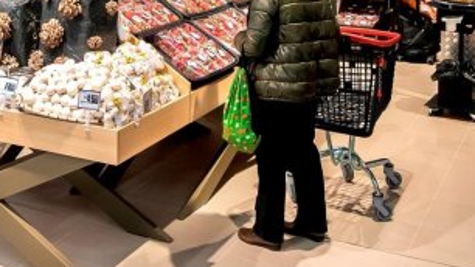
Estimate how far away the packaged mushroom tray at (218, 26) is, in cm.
458.2
